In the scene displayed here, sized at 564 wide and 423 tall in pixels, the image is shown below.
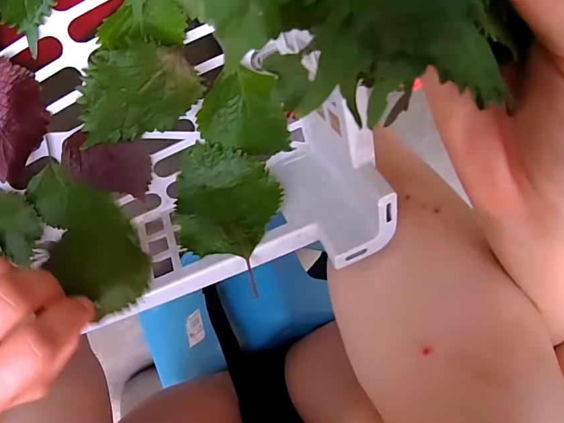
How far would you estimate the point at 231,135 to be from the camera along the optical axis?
0.259 metres

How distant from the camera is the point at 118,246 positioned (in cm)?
18.9

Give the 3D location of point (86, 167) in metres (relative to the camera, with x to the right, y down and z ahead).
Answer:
(-0.117, -0.029, 0.227)

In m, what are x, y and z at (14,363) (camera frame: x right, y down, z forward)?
(-0.097, 0.057, 0.120)

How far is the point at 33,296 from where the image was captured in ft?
0.444

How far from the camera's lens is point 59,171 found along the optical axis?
8.67 inches

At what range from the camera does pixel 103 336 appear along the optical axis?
32.63 inches

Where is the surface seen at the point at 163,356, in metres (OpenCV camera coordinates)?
(-0.178, 0.228, 0.589)

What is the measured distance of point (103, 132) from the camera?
217 mm

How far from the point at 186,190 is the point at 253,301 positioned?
23.8cm

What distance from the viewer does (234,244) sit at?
0.241m

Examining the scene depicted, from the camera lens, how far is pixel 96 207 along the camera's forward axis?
202 millimetres

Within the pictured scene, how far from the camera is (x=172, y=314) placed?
59.3cm
